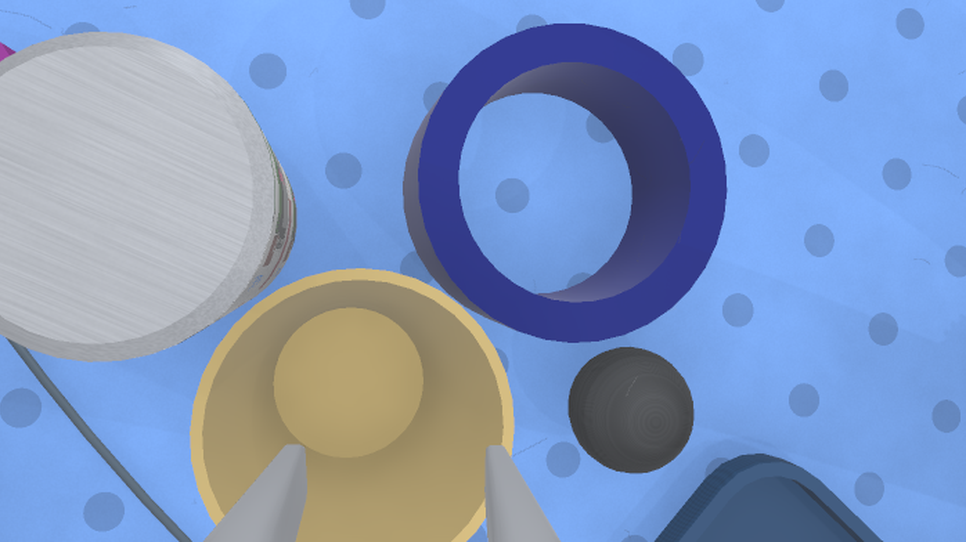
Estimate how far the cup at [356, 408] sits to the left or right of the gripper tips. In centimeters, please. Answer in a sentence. Measured left/right from the fingertips, the cup at [356, 408] sits 2.2 centimeters to the left.
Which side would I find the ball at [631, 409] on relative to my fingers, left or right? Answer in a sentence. For alignment with the ball at [631, 409], the direction of travel is right.
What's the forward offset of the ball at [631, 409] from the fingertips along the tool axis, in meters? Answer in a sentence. The gripper's remaining advance to be level with the ball at [631, 409] is 0.085 meters.
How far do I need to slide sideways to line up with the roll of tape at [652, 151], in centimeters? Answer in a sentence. With respect to the gripper tips, the lateral displacement of the roll of tape at [652, 151] is 8.3 centimeters to the right.
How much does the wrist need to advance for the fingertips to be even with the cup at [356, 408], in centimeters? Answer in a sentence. Along where the gripper points, the separation between its tips and the cup at [356, 408] is 10.5 centimeters.
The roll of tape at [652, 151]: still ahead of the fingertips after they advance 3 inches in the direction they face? yes
